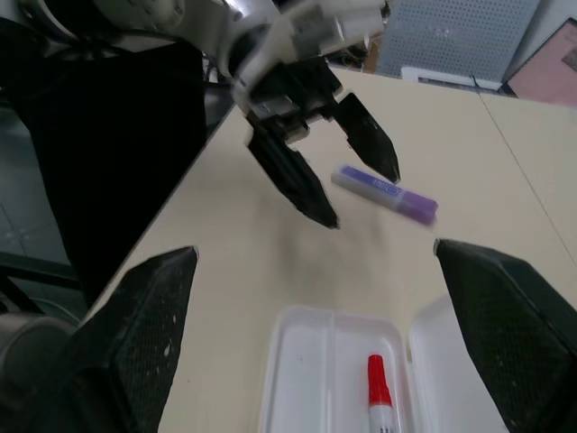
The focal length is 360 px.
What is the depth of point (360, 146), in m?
0.26
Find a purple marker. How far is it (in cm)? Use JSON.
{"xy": [419, 207], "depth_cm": 34.5}
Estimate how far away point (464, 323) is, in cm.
8.9
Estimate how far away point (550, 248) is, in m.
0.34
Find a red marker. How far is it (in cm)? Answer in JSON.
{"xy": [381, 412], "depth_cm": 21.0}
